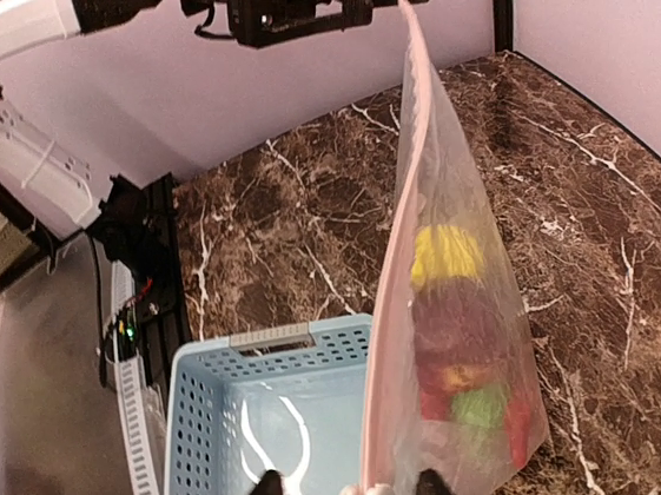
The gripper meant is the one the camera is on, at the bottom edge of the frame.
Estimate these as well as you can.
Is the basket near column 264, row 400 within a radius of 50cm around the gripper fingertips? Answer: yes
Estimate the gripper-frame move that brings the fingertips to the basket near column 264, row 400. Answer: 9.2cm to the left / 20.3cm down / 25.8cm forward
